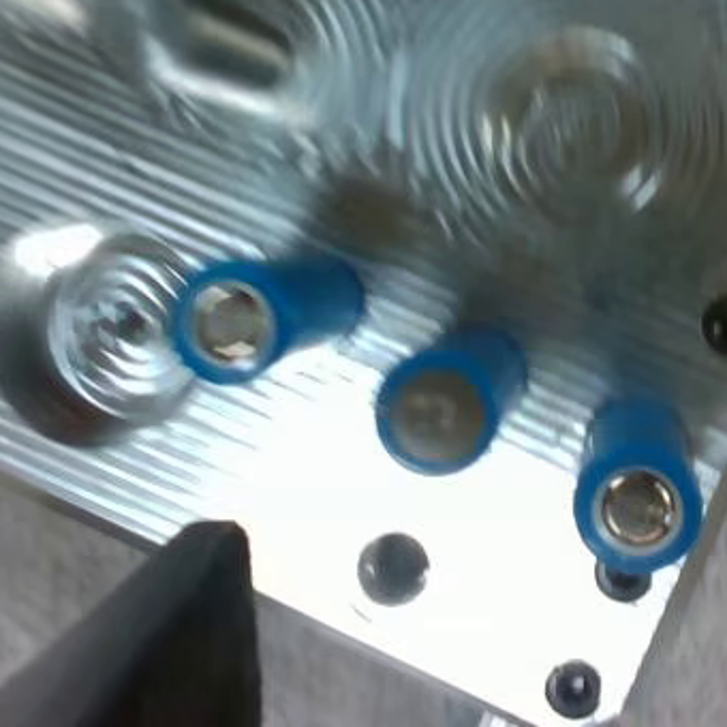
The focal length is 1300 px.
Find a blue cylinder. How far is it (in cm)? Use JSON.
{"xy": [445, 396], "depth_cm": 18.4}
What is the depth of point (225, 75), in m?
0.230
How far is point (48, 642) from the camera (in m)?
0.297
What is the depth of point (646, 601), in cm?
22.9
